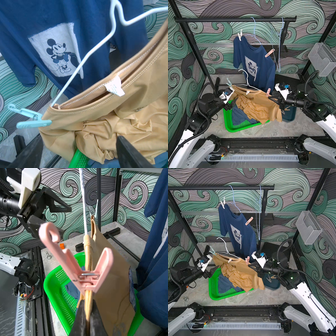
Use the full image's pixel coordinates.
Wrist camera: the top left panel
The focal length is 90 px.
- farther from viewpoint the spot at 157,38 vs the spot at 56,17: the spot at 56,17
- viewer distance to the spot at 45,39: 30.5 cm
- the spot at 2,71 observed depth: 45.6 cm
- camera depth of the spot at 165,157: 25.5 cm
